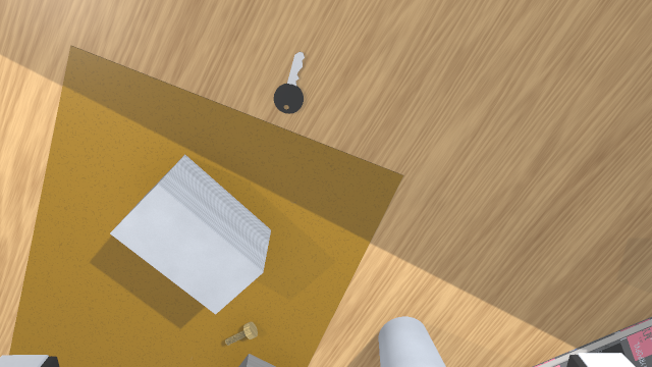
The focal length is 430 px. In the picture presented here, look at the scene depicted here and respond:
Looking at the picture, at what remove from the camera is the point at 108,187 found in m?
0.345

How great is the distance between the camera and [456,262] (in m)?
0.382

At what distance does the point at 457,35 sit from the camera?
31.3 cm

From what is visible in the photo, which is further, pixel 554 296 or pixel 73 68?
pixel 554 296

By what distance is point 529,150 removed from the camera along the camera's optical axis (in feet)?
1.137

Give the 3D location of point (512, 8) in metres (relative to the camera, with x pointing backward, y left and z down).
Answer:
(-0.308, -0.134, -0.125)

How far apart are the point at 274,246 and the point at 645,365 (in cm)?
37.9

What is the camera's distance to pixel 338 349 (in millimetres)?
412

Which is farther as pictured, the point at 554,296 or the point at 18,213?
the point at 554,296

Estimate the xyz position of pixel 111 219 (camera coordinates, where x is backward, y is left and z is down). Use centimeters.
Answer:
(-35.5, 17.7, 3.0)

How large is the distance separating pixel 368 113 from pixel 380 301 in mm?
174

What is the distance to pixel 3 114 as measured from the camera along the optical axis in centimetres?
32.3

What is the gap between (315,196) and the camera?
353 mm

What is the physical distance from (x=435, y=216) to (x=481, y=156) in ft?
0.203

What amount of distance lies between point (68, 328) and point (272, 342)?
0.185 meters

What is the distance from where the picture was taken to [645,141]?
0.347 metres

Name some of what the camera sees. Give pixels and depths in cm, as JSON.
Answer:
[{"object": "key", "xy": [290, 89], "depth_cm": 32.0}, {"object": "block", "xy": [197, 236], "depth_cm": 29.0}, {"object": "bolt", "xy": [247, 331], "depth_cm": 38.4}]

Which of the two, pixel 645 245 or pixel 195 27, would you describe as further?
pixel 645 245
